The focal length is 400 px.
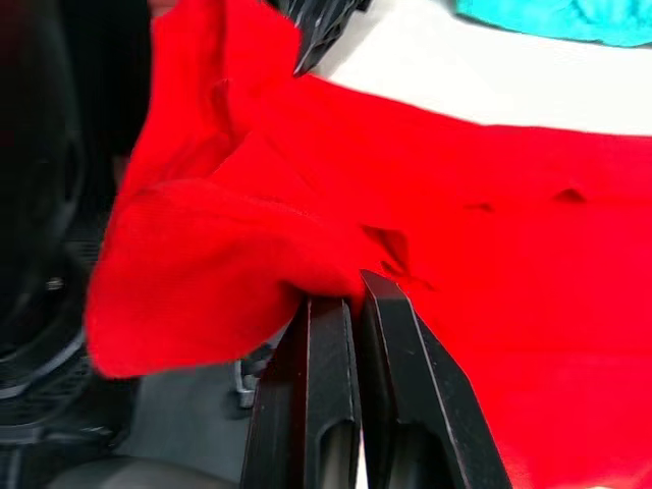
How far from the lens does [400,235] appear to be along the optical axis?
0.670 ft

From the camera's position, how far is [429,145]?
0.801ft

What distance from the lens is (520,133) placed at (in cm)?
26.3

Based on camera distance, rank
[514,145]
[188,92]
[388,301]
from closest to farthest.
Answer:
[388,301]
[188,92]
[514,145]

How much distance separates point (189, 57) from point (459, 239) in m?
0.164

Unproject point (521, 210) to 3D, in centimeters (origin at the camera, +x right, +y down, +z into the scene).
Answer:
(11.4, -1.8, 23.3)

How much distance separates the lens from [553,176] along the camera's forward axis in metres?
0.242

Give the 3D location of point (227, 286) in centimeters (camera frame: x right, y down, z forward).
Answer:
(-1.9, 0.9, 7.7)

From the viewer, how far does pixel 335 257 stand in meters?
0.075

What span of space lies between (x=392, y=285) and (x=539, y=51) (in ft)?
1.150

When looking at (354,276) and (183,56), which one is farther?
(183,56)

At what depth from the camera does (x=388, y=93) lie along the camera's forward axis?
296 millimetres

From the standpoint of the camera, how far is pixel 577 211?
0.234 m

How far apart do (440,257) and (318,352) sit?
6.11 inches

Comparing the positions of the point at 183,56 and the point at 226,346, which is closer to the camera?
the point at 226,346

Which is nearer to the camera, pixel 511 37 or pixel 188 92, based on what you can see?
pixel 188 92

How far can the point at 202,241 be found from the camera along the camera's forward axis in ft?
0.248

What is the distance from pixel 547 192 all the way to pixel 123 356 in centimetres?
23.9

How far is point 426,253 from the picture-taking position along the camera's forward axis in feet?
0.672

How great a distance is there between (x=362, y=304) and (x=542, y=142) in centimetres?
23.9

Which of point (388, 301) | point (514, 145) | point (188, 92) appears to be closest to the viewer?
point (388, 301)

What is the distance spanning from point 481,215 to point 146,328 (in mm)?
196

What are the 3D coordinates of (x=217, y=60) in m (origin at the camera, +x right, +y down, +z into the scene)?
(-0.051, -0.085, 0.186)
